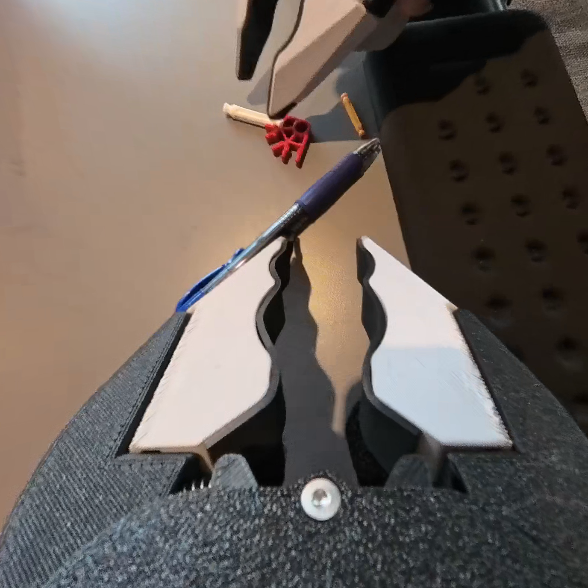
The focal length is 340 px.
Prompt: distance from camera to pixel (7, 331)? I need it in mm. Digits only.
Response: 183

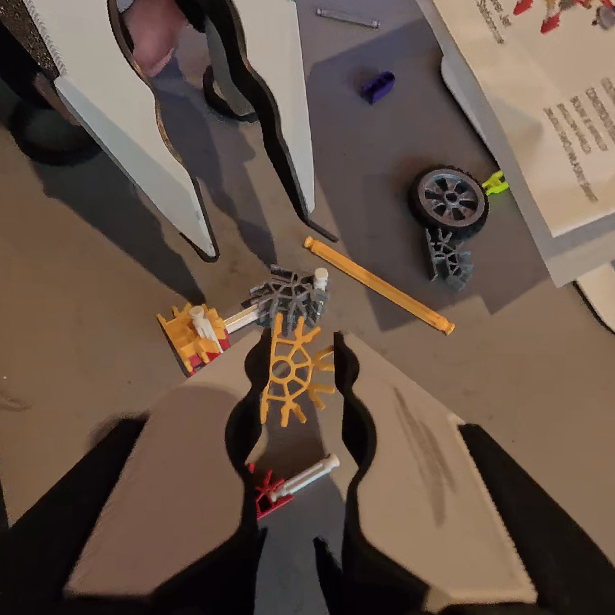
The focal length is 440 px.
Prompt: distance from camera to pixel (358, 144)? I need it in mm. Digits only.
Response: 277

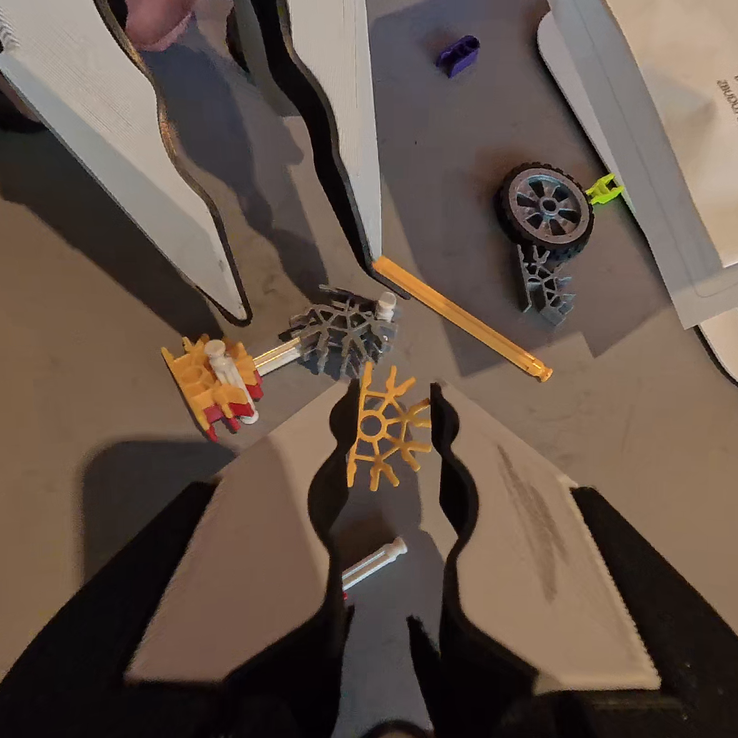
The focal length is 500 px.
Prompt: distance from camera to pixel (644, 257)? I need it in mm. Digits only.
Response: 235

